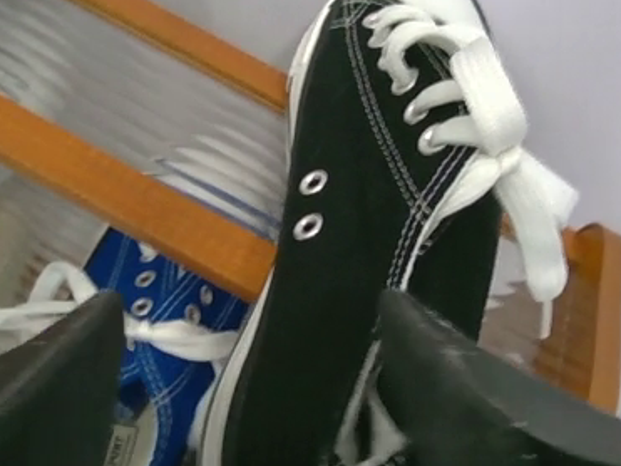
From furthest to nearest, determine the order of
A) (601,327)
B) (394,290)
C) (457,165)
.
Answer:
1. (601,327)
2. (457,165)
3. (394,290)

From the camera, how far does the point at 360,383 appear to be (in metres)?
0.14

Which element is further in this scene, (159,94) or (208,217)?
(159,94)

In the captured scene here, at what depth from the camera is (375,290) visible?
0.16 meters

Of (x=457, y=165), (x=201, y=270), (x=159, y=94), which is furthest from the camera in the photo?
(x=159, y=94)

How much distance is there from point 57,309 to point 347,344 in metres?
0.16

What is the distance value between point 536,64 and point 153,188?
18.6cm

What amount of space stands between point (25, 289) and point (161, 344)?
125mm

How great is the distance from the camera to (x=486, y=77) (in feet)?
0.51

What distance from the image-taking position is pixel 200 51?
0.27 metres

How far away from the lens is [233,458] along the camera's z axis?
14.8 cm

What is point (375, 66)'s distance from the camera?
21.3cm

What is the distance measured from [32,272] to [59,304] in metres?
0.09

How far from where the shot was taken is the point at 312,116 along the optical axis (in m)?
0.22

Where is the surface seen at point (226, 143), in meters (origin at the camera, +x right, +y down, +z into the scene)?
(-0.038, -0.040, 0.292)

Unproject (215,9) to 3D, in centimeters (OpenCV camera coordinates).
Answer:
(-5.3, -12.4, 35.8)

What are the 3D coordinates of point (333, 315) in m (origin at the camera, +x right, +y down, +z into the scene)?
(0.005, 0.019, 0.156)

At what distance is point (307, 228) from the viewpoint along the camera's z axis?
0.18m

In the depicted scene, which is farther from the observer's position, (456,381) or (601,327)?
(601,327)

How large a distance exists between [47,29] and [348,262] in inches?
7.95

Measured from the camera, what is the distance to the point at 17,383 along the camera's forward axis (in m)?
0.09

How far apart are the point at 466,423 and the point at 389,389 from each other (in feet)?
0.18

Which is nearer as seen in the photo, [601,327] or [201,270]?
[201,270]
